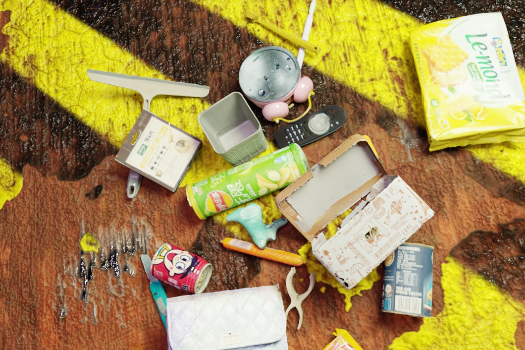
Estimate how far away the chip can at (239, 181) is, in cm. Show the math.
Edges: (188, 204), (306, 157)
True size across the line of sight ≈ 22.9 cm
Apparent size = √((306 − 188)² + (204 − 157)²) = 127 px
Focal length ≈ 450 px
Distance from the camera = focal length × true size / apparent size = 450 × 22.9 / 127 = 81.1 cm
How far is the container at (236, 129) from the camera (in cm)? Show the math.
Edges: (215, 102), (251, 159)
True size across the line of sight ≈ 12.3 cm
Apparent size = √((251 − 215)² + (159 − 102)²) = 67 px
Distance from the camera = focal length × true size / apparent size = 450 × 12.3 / 67 = 82.6 cm
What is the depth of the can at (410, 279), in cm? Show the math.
Edges: (407, 242), (407, 314)
True size across the line of sight ≈ 11.5 cm
Apparent size = 314 − 242 = 72 px
Distance from the camera = focal length × true size / apparent size = 450 × 11.5 / 72 = 71.9 cm
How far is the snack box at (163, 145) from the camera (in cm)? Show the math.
Edges: (128, 133), (189, 167)
True size across the line of sight ≈ 13.3 cm
Apparent size = √((189 − 128)² + (167 − 133)²) = 70 px
Distance from the camera = focal length × true size / apparent size = 450 × 13.3 / 70 = 85.5 cm
